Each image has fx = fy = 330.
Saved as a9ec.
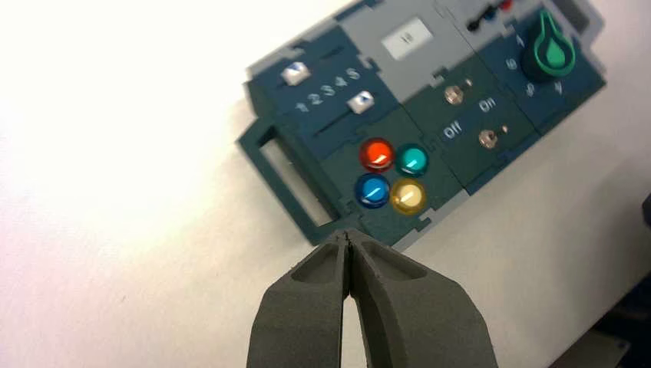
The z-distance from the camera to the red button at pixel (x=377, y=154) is 11.9 in.
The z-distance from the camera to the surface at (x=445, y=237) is 15.6 in.
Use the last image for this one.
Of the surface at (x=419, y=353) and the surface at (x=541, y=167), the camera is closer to the surface at (x=419, y=353).
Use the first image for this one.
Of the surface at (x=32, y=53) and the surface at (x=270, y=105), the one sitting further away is the surface at (x=32, y=53).
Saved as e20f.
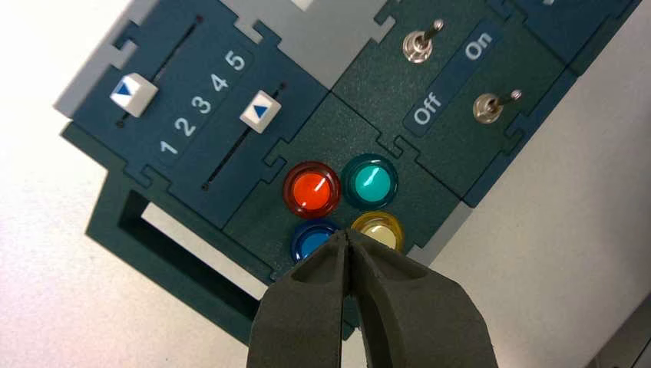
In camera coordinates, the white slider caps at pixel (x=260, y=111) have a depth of 6.7 in.
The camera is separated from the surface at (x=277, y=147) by 7.3 in.
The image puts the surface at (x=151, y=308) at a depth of 10.9 in.
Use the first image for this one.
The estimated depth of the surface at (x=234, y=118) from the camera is 15.3 in.
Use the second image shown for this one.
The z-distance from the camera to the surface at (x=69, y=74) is 10.0 in.
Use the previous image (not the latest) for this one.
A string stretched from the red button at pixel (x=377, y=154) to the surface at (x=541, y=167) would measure 10.2 in.
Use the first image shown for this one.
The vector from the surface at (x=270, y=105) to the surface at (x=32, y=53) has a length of 11.7 in.
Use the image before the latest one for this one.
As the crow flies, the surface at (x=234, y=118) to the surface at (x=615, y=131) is 19.6 in.
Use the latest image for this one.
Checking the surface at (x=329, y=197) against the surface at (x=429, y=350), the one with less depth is the surface at (x=429, y=350).
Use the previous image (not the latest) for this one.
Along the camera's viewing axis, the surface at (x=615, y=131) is 17.4 in out.
